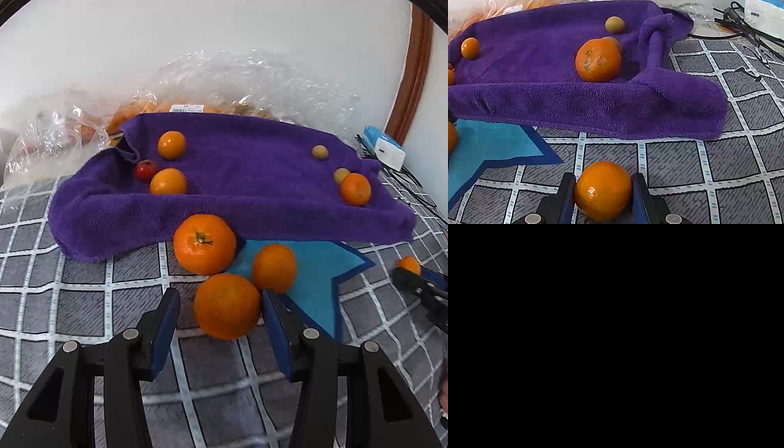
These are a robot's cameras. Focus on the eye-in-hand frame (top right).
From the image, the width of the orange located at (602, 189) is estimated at 2.9 cm.
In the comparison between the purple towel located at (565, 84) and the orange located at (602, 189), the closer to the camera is the orange.
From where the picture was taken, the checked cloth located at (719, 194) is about 11.1 cm away.
